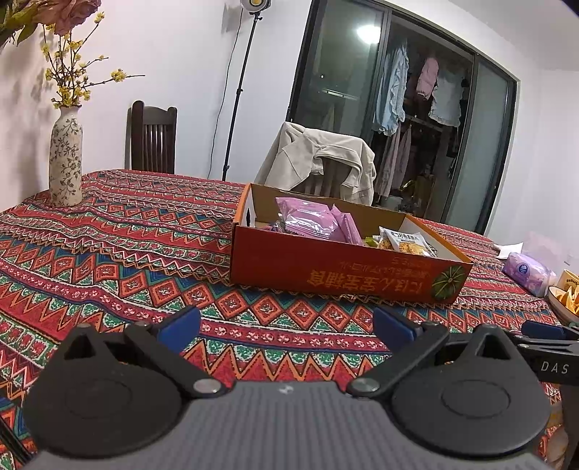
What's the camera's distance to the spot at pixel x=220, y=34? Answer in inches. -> The camera is 53.7 in from the spot at pixel x=220, y=34.
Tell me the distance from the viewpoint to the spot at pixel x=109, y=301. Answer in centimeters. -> Somewhere near 20.8 cm.
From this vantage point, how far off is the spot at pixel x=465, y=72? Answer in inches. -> 85.1 in from the camera.
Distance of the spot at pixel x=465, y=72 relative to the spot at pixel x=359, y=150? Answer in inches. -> I'd say 96.4 in.
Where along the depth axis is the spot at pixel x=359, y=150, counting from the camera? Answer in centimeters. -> Roughly 126.7 cm.
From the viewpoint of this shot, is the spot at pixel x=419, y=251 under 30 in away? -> yes
